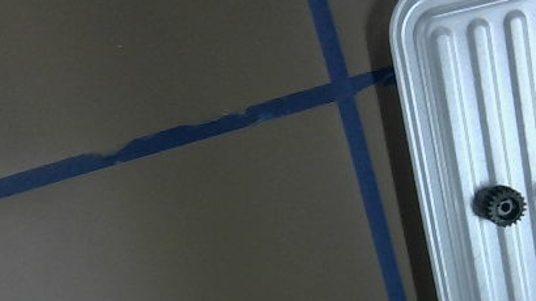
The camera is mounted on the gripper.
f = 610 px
<question>Is the small black toothed bearing gear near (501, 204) narrow enough relative to a 1 centimeter gripper opening? Yes or no?</question>
<answer>No.</answer>
<question>Right or left? Which way must the small black toothed bearing gear be moved for it to appear horizontally centred in the photo?</question>
<answer>left</answer>
